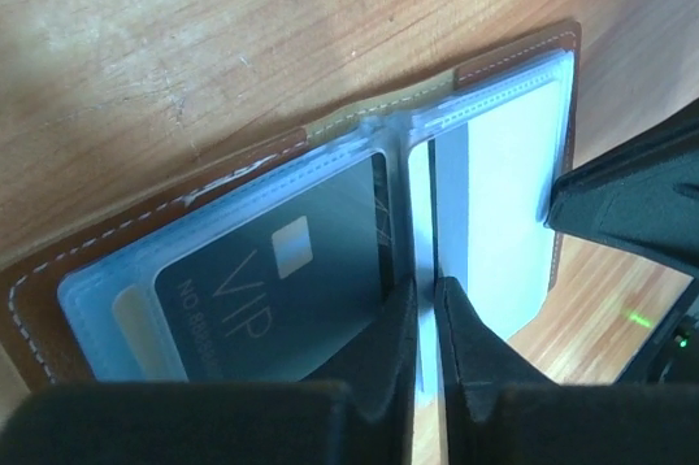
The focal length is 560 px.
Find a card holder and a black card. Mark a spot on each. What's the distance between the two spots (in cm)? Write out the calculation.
Card holder: pixel (437, 159), depth ≈ 13.2 cm
Black card: pixel (272, 295), depth ≈ 11.4 cm
Gap across the image ≈ 4.5 cm
Depth gap = 13.2 - 11.4 = 1.8 cm
Total distance = √(gap across the image² + depth gap²) = √(4.5² + 1.8²) = 4.8 cm
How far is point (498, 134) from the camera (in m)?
0.146
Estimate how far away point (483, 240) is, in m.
0.159
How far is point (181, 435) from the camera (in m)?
0.031
